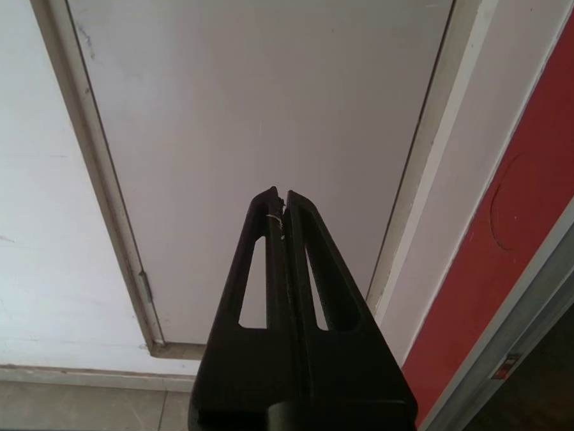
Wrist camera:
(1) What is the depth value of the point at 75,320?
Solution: The point at 75,320 sits about 96.8 cm away.
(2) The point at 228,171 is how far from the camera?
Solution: It's about 71.5 cm away.
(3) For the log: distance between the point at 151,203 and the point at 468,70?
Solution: ~55.5 cm
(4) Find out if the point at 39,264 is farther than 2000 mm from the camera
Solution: no
